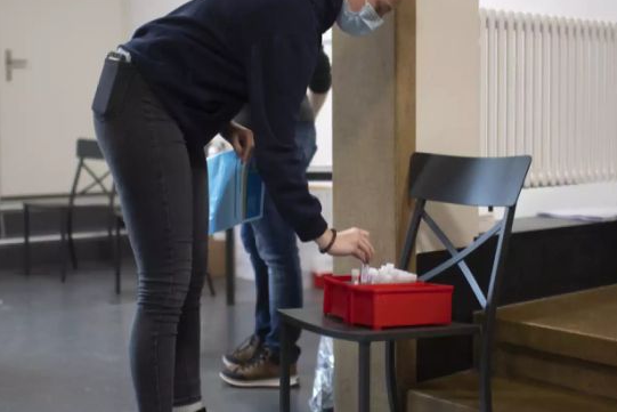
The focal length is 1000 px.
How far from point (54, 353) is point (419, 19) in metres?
1.91

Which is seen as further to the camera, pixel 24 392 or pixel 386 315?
pixel 24 392

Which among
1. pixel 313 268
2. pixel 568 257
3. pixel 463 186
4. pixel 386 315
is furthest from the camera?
pixel 313 268

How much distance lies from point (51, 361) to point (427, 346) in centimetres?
151

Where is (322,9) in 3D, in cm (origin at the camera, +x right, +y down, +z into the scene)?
(3, -39, 198)

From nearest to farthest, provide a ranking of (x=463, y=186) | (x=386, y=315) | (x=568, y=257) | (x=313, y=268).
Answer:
(x=386, y=315)
(x=463, y=186)
(x=568, y=257)
(x=313, y=268)

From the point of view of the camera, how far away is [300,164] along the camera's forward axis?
1937 mm

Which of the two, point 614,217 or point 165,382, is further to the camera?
point 614,217

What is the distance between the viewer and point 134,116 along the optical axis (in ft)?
6.37

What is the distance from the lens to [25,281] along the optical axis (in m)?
5.34

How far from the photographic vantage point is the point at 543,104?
316cm

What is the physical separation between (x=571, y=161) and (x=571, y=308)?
2.34 ft

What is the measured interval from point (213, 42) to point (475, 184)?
72 cm

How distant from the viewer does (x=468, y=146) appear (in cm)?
267

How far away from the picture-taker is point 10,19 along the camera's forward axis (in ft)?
21.6

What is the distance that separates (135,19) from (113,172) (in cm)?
524

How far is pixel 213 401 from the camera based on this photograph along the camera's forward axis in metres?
2.98

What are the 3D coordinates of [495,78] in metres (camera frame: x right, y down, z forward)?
(0.56, -0.38, 2.98)

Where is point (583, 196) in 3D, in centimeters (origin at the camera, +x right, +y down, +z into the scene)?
(114, -4, 408)

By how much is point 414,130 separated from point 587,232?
86 centimetres

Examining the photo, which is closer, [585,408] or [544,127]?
[585,408]

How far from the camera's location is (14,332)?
13.1 feet

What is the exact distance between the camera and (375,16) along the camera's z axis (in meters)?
2.08
